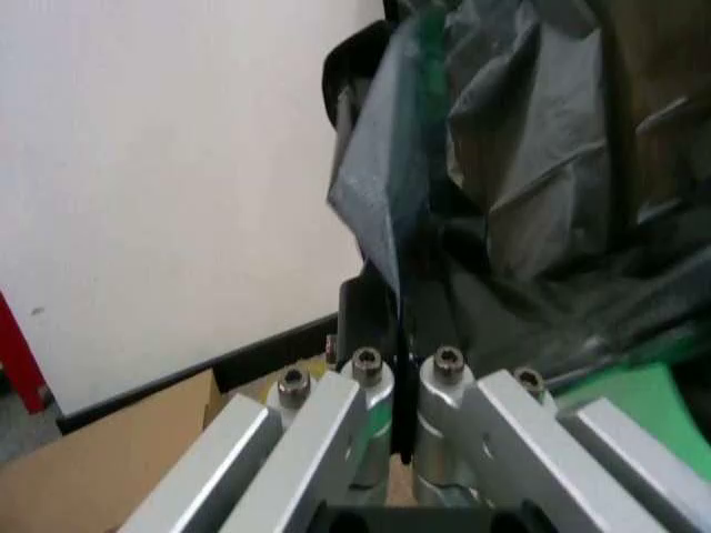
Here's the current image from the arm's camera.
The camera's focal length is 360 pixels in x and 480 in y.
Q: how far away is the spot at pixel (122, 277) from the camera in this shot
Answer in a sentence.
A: The picture puts the spot at pixel (122, 277) at a depth of 24.2 in.
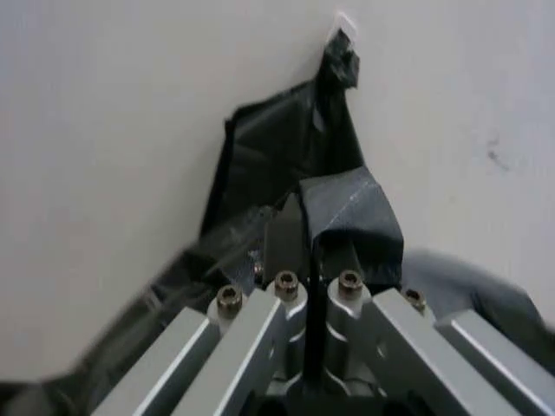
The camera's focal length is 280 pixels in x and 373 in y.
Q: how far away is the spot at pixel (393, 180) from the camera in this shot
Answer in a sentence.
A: The picture puts the spot at pixel (393, 180) at a depth of 24.2 in.
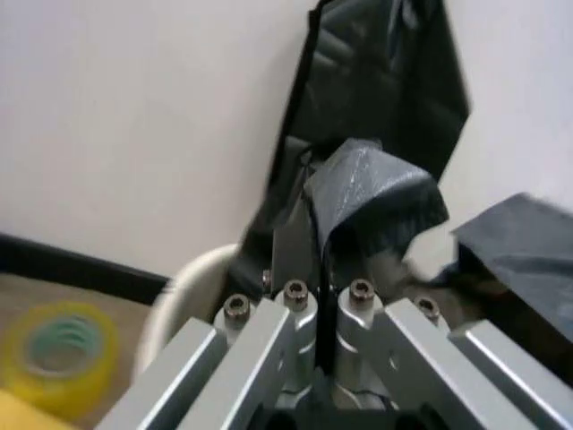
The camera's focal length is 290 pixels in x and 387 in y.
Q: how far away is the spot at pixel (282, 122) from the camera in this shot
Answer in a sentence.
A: The picture puts the spot at pixel (282, 122) at a depth of 18.9 in.
